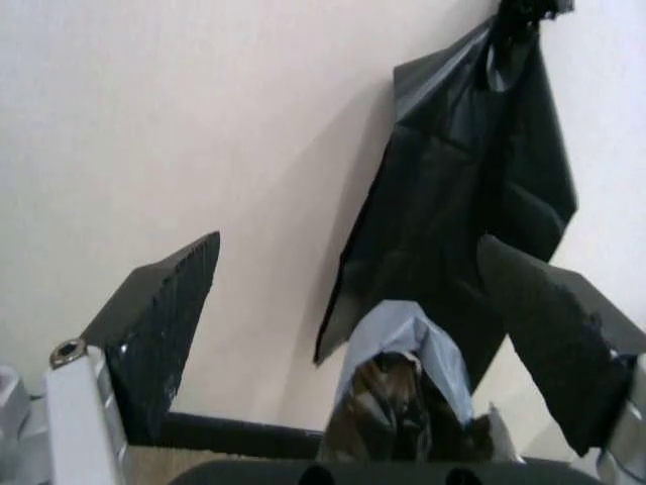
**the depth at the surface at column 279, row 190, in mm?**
About 387 mm from the camera.

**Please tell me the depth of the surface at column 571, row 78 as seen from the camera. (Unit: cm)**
It's roughly 42.2 cm from the lens.

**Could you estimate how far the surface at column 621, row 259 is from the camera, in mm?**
About 559 mm.

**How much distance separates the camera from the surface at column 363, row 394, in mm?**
269 mm from the camera.

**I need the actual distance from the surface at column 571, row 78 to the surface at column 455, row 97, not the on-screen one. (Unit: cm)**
Best guess: 18.1 cm.

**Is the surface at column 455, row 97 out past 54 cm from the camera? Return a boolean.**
False

